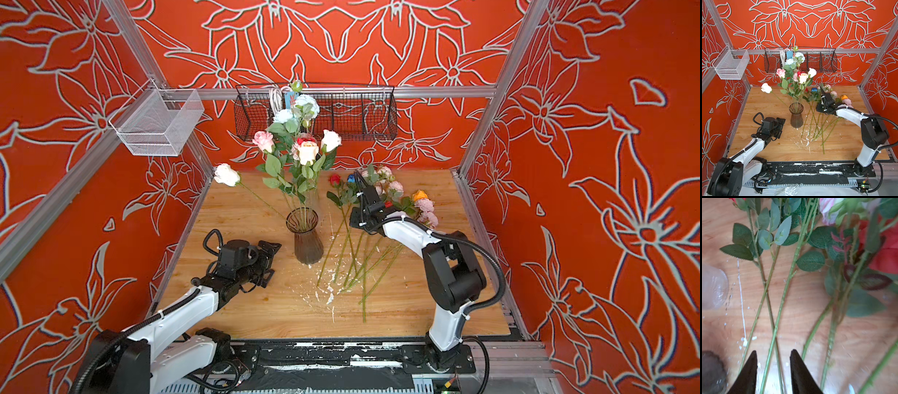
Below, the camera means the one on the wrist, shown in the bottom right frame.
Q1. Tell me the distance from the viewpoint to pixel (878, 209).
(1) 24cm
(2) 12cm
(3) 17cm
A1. 2

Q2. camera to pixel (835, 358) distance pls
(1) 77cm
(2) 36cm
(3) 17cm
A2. 3

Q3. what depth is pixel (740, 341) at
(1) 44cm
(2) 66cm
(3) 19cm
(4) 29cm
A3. 3

